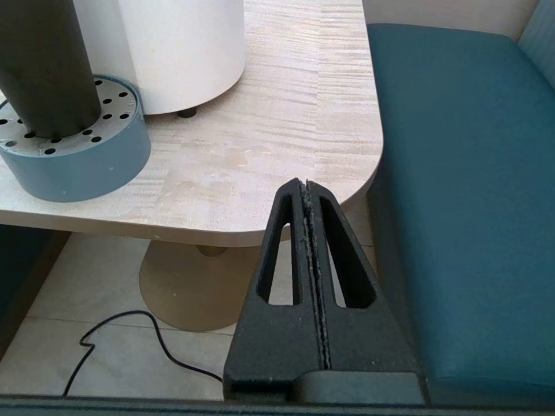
If you measured from the camera, how much farther would pixel 233,282 be than pixel 364,103, in centimeters?
Answer: 68.2
What distance is the cup near 28,63 from the camera at, in centimeters?
Answer: 23.6
which one is more distant pixel 128,257 or pixel 167,360
Answer: pixel 128,257
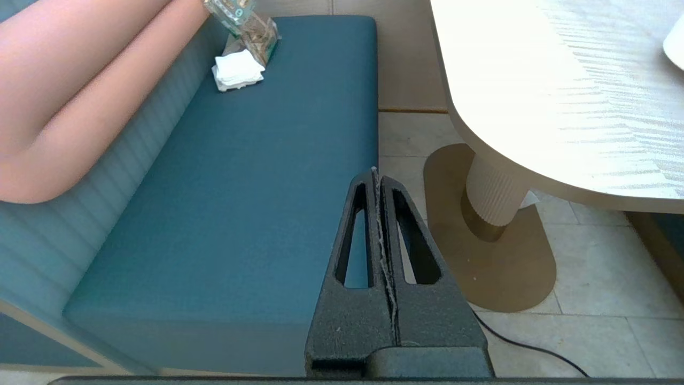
If you measured from the camera, how much farther would pixel 398,97 be than pixel 292,238, in centimeters?
Answer: 107.9
What distance is the blue bench seat near 240,187 from the camera at, in centimeters?
Answer: 76.8
which one is more distant pixel 273,240 or pixel 628,72
Answer: pixel 273,240
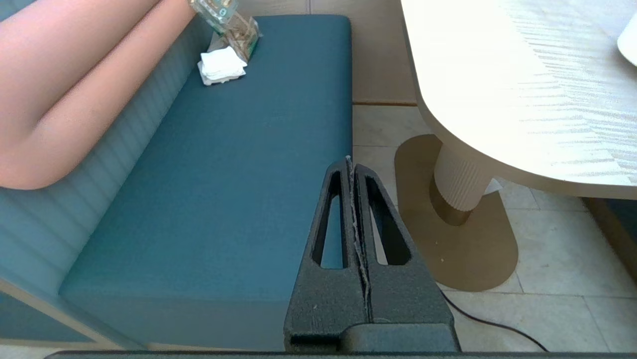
If you measured from the camera, how much farther would the blue bench seat near 223,174 be than pixel 576,166, in centimeters?
Answer: 42.8
What distance is pixel 465,41 from the camera at, in centimeters?
Answer: 53.1
which one is more distant pixel 532,142 or pixel 218,269
Answer: pixel 218,269
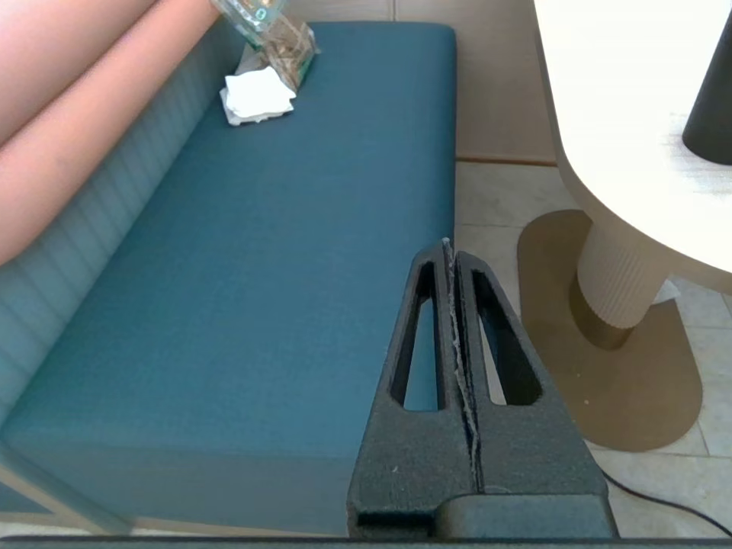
What distance is pixel 499,144 from the camera at, in centimeters?
Answer: 172.6
which one is more distant pixel 24,338 or pixel 723,184
Answer: pixel 24,338
